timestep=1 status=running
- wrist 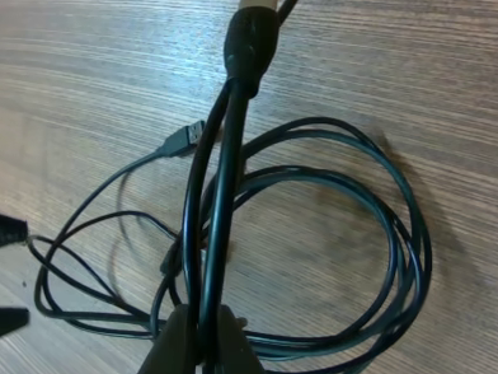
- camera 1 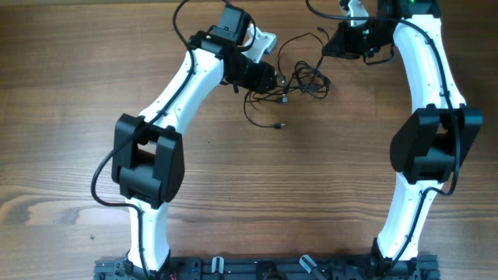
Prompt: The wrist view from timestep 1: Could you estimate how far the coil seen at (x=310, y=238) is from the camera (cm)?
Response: Approximately 24.4 cm

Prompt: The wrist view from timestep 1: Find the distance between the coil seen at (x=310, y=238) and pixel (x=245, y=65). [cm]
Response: Approximately 16.2 cm

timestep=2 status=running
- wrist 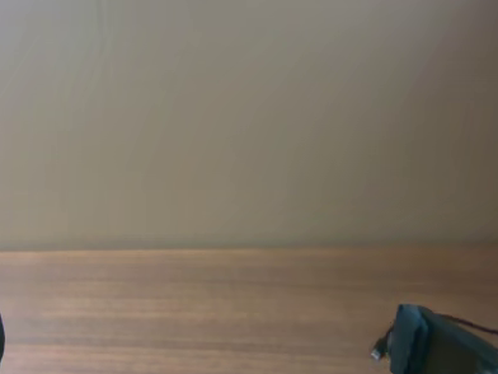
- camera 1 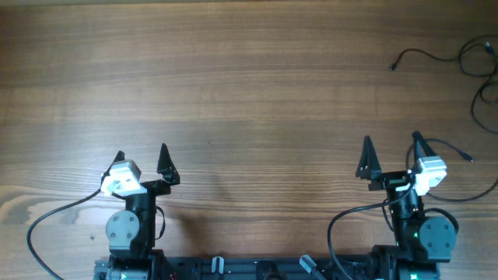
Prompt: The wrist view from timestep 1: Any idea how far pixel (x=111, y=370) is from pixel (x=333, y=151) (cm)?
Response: Approximately 26.0 cm

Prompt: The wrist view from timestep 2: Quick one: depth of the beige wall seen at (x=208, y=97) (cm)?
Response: Approximately 60.5 cm

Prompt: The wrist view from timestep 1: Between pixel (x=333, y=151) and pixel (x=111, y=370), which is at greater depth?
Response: Pixel (x=111, y=370)

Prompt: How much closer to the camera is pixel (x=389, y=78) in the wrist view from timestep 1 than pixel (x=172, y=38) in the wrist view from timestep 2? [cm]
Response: 36.0 cm

